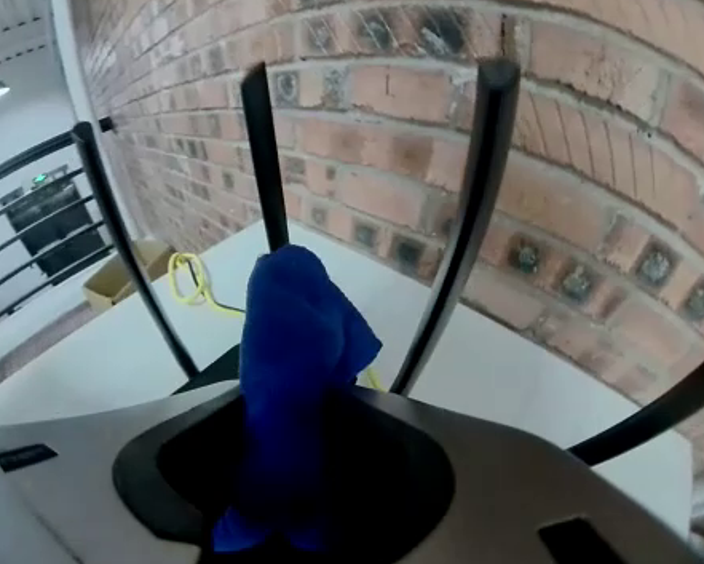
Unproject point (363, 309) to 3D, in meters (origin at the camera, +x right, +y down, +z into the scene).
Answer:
(0.014, 0.032, 0.291)

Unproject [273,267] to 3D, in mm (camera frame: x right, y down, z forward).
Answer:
(-32, -6, 96)

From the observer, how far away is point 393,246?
0.331 metres

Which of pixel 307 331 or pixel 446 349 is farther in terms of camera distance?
pixel 446 349

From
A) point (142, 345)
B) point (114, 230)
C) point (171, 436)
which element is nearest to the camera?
point (171, 436)

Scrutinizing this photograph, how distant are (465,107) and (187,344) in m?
0.367

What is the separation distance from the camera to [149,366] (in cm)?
18.8

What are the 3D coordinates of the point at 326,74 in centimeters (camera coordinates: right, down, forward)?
(-1.7, -24.4, 22.7)

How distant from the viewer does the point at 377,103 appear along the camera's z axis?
8.90 inches

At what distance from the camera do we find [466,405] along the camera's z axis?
225 mm

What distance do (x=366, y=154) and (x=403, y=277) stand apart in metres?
0.168

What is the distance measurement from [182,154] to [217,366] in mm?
646

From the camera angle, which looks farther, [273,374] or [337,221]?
[337,221]

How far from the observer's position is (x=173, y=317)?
0.773ft

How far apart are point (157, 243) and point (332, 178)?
1252mm

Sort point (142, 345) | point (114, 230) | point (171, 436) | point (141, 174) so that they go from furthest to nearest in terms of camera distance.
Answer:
1. point (141, 174)
2. point (142, 345)
3. point (114, 230)
4. point (171, 436)

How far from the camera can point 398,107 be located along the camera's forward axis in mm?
220

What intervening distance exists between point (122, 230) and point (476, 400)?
1.027ft

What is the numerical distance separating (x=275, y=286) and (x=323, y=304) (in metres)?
0.021

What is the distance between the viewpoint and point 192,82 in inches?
12.79

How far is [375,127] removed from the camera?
0.803ft

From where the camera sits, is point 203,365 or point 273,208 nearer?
point 273,208

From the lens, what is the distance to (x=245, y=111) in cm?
7.9
